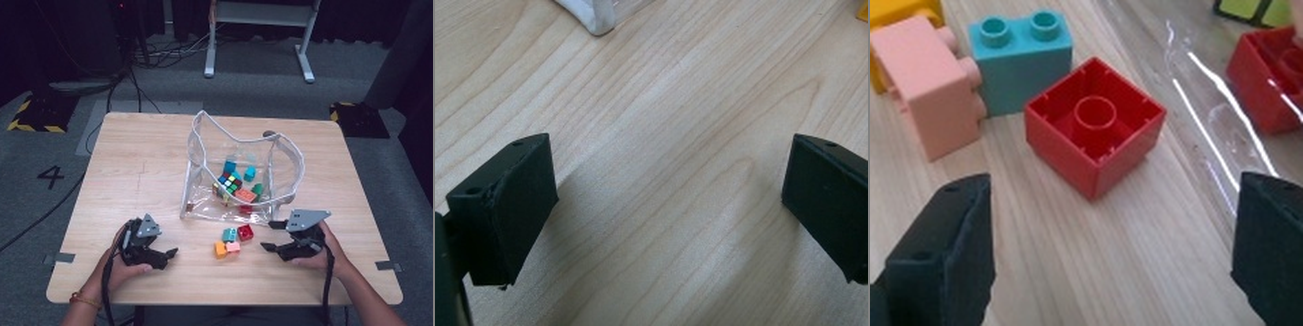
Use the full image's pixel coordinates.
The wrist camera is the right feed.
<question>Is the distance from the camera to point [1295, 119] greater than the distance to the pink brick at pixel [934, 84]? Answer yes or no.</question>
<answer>yes</answer>
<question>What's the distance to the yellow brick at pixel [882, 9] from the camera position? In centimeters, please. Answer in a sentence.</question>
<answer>I'd estimate 15.1 cm.</answer>
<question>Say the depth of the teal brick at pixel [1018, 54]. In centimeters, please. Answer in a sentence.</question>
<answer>The camera is 15.0 cm from the teal brick at pixel [1018, 54].</answer>
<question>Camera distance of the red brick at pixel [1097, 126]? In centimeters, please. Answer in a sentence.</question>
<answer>I'd estimate 15.7 cm.</answer>
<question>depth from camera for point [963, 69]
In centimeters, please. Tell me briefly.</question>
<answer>Roughly 14.0 cm.</answer>
